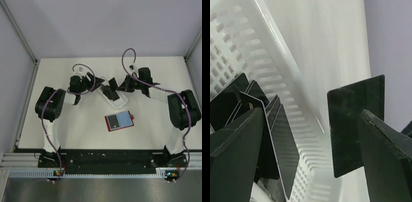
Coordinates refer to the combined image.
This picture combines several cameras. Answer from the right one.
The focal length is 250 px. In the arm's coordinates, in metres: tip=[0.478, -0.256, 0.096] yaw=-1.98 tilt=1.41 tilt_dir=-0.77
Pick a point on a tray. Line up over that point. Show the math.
Tray: pixel (222, 27)
Spot straight below the gripper: (216, 123)
Offset right in the picture ≈ -0.014 m, after correcting for the viewing angle (in raw pixels, the point is right of the landing spot)
Offset up in the picture ≈ 0.070 m
Picture right, in the arm's axes = (cos(yaw), sin(yaw)) = (cos(-1.98), sin(-1.98)) = (-0.398, -0.917)
Picture up, in the arm's axes = (-sin(yaw), cos(yaw)) = (0.917, -0.398)
Move = offset right · picture right + offset up · picture up = -0.014 · (-0.398, -0.917) + 0.070 · (0.917, -0.398) = (0.070, -0.015) m
Target = tip + move = (0.478, -0.256) + (0.070, -0.015) = (0.548, -0.271) m
Length of the move = √(0.070² + (-0.015)²) = 0.072 m
Lined up already (within 0.02 m)? 0.072 ≥ 0.02, so no
